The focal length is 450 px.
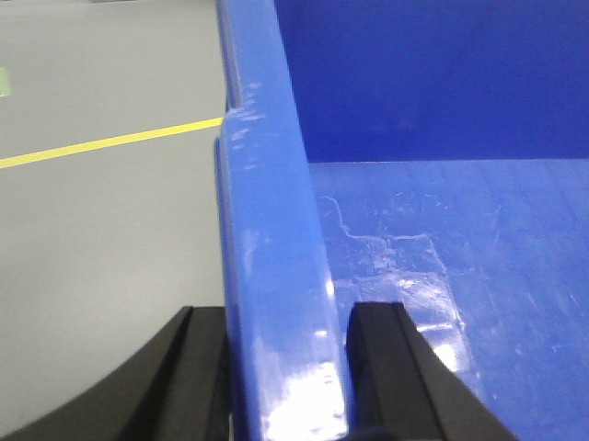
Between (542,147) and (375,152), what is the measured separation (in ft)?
0.440

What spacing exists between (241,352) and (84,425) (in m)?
0.031

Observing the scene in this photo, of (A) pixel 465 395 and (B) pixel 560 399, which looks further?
(B) pixel 560 399

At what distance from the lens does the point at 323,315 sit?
9.0cm

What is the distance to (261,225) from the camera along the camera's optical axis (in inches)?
4.03

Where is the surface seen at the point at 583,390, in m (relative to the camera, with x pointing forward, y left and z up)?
(0.271, -0.177, -0.113)

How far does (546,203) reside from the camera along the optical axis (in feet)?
1.125

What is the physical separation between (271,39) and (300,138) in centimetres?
3.2

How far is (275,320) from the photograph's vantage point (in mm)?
89

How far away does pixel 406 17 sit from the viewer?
237 millimetres

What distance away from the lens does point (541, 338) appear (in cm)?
28.8

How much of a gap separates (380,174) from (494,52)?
0.110m

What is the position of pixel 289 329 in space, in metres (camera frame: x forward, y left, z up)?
(0.088, -0.001, -0.025)

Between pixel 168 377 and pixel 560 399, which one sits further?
pixel 560 399

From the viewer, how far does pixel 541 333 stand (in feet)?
0.952

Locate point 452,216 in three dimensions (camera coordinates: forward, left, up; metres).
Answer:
(0.321, -0.118, -0.011)

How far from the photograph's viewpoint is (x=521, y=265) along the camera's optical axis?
1.025 feet

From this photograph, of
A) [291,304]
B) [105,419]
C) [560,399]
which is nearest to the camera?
[105,419]

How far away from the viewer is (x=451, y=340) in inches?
10.81

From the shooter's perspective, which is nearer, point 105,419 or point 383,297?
point 105,419

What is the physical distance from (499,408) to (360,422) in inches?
8.60

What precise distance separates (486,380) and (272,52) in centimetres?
23.6

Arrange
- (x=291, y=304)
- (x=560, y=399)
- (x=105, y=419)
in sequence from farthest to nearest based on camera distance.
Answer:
1. (x=560, y=399)
2. (x=291, y=304)
3. (x=105, y=419)
